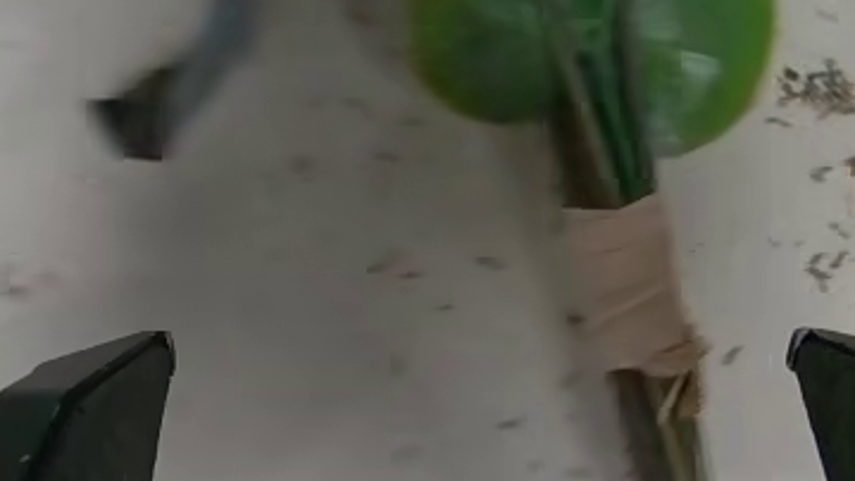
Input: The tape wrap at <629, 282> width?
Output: 1.3 centimeters
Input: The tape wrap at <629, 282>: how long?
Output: 2.3 centimeters
